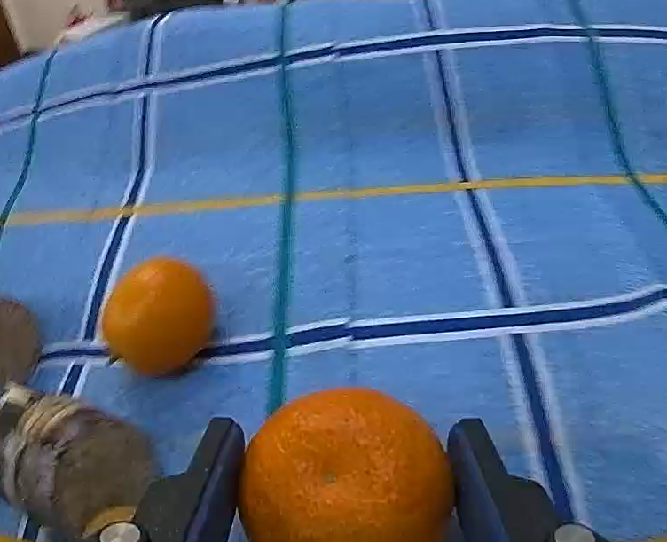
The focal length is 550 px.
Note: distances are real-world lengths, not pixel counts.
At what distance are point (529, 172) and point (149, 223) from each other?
0.551ft

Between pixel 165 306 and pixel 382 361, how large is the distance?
0.227ft

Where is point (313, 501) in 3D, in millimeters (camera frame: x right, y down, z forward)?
(-4, 43, 96)

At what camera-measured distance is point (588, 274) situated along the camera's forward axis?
0.566 feet

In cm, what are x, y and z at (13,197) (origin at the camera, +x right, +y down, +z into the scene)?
(-17.4, -4.2, 25.9)

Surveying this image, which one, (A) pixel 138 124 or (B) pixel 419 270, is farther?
(A) pixel 138 124

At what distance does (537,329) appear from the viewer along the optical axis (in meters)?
0.16

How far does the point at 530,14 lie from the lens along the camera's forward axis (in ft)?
0.77

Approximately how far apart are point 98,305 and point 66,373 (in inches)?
1.26

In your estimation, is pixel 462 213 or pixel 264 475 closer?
pixel 264 475

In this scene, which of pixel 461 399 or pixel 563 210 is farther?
pixel 563 210

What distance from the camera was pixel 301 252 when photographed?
0.21 meters

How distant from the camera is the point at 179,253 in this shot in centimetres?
21.7

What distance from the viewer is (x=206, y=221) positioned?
9.05 inches

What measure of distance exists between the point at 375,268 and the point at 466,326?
0.140 feet

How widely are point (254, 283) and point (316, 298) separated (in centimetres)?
2.6

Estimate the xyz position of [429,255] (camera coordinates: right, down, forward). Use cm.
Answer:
(3.4, -0.5, 19.4)

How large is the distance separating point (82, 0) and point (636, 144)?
119.94 inches

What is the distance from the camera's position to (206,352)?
180mm

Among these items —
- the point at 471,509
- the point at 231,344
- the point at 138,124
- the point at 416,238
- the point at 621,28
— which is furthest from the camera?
the point at 138,124

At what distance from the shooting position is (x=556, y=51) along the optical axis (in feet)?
0.75

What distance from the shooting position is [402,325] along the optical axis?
0.565 feet

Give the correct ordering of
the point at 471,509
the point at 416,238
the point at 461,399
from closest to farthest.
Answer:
the point at 471,509, the point at 461,399, the point at 416,238
